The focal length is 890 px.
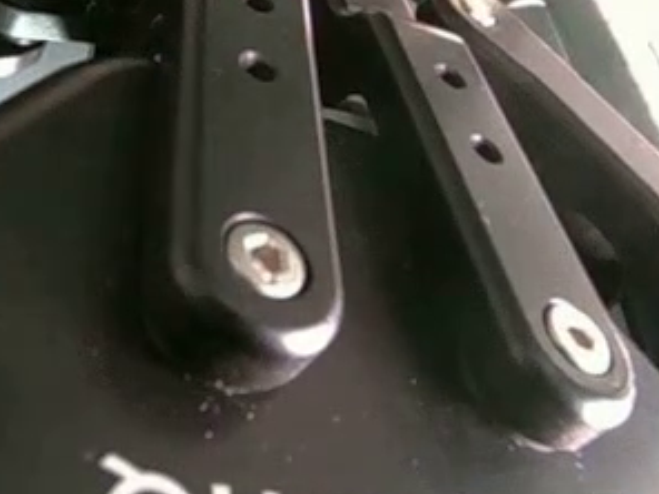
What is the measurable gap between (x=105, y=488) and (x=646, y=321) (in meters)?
0.078

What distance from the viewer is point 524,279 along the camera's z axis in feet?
0.294

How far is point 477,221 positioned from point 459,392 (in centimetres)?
1.8

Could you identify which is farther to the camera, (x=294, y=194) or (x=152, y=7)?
(x=152, y=7)

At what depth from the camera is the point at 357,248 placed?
95 mm

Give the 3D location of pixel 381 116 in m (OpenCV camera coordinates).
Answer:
(0.006, -0.016, 0.110)

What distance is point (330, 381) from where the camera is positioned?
0.262 ft

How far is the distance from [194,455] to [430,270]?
0.121 feet

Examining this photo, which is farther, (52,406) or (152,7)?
(152,7)

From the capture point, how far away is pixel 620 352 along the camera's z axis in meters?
0.090

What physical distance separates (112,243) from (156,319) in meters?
0.010

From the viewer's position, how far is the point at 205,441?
7.0 centimetres

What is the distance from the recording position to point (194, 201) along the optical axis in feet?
0.249

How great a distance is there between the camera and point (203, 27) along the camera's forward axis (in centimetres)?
9.5

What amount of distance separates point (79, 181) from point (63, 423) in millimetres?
26

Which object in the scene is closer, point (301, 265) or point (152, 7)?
point (301, 265)

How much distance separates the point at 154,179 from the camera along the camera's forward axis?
0.082m

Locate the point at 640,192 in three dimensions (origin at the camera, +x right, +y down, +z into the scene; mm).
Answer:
(41, -7, 123)

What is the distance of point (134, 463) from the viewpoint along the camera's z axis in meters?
0.065

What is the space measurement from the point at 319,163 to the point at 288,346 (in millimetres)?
23

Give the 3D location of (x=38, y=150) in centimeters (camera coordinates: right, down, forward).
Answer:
(-2.8, -0.9, 8.2)
